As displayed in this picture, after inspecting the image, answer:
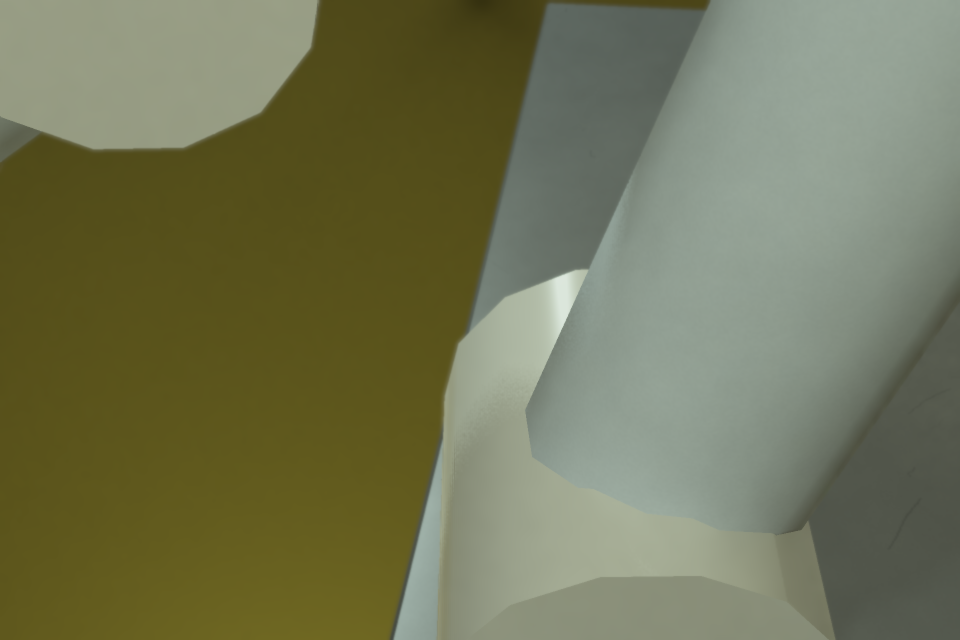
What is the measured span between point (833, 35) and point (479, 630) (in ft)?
0.457

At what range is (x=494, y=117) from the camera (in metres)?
2.293

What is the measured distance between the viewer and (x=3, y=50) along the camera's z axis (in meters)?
0.287

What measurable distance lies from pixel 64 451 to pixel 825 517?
1.376 m

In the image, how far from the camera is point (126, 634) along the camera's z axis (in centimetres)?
153.5

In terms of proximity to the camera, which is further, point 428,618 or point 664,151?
point 428,618

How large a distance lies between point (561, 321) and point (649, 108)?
1.487ft

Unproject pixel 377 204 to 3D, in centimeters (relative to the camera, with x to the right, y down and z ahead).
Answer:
(-15.7, -17.6, 212.1)

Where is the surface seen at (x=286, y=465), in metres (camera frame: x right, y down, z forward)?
(-0.239, 0.180, 1.718)

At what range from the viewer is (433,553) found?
536mm

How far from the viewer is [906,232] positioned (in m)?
0.235

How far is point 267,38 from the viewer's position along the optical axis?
0.285m

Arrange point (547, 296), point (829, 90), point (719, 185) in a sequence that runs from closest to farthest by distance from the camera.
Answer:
1. point (829, 90)
2. point (719, 185)
3. point (547, 296)

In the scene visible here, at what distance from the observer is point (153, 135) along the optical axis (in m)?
0.301

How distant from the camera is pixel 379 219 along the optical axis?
209.2 centimetres

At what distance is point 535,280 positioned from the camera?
25.93 inches

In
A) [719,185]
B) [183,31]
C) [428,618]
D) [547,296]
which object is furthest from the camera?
[428,618]

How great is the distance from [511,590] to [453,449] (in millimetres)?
62

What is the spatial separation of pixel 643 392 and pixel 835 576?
28.0 centimetres

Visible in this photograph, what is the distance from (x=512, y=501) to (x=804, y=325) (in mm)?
81

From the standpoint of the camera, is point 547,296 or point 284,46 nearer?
point 284,46

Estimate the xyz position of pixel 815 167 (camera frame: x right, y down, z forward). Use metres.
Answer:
(0.056, -0.026, 0.233)
